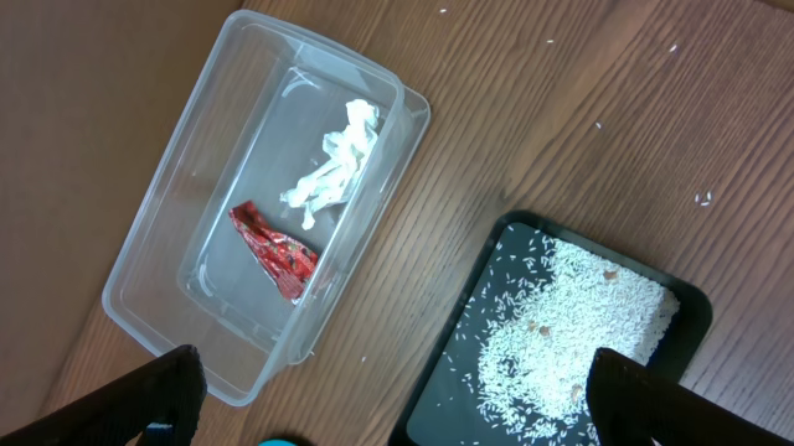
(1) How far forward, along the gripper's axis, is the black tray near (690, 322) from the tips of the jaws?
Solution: 20.6cm
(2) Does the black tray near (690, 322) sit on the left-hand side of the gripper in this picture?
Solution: no
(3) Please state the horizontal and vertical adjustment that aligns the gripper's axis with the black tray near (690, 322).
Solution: right by 25.4cm, then down by 15.1cm
